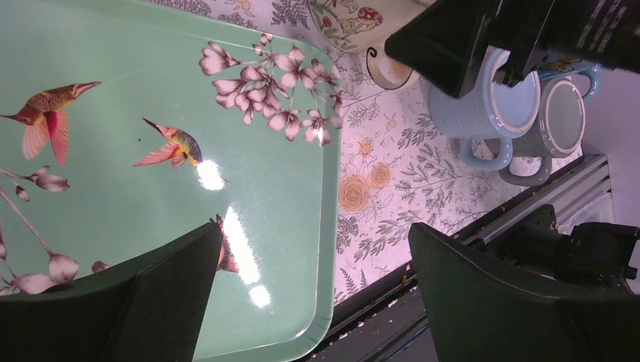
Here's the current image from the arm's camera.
In this photo, of the surface at (202, 84) and the surface at (480, 164), the one closer to the camera is the surface at (202, 84).
From the viewpoint, the surface at (300, 155) is farther than the surface at (175, 150) by approximately 5 centimetres.
The distance from the camera to the surface at (397, 342) comes out to 40 centimetres.
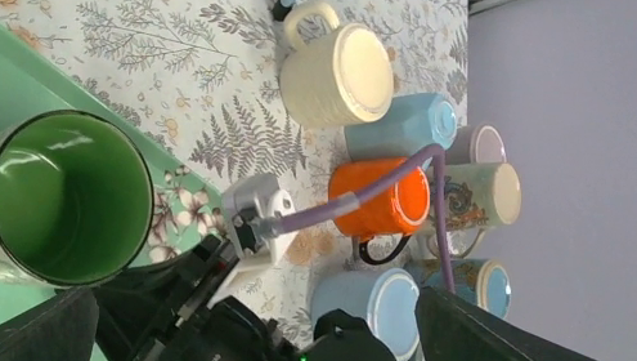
In this photo, of the surface at (586, 224) and the surface at (40, 45), the one closer to the camera is the surface at (40, 45).
From the viewpoint, the surface at (77, 125) is farther than the surface at (443, 356) by approximately 20 centimetres.
The distance from the camera to the surface at (104, 224) comes out to 36 centimetres.
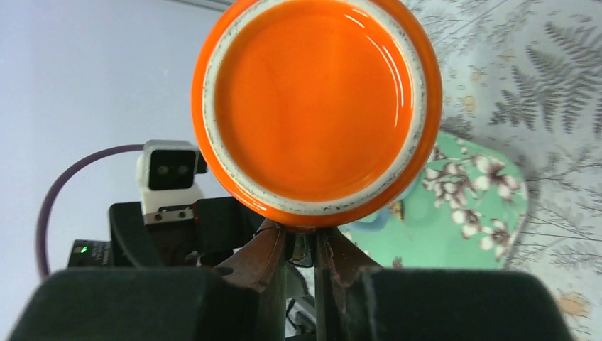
In this photo, of the surface at (13, 217) and the surface at (368, 171), the one closer to the camera is the surface at (368, 171).
From the viewpoint, the surface at (25, 123) is farther than the surface at (358, 263) by approximately 55 centimetres.
The distance from the camera to the surface at (158, 44) comes out to 73 centimetres.
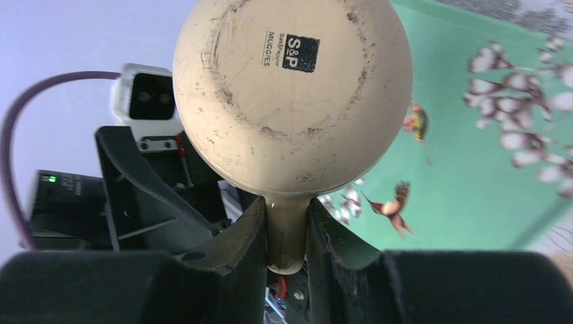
In this photo, of the surface at (105, 108) and the surface at (331, 225), the one closer to the camera is the surface at (331, 225).
The distance from the camera to the surface at (290, 105) comes out to 9 centimetres.
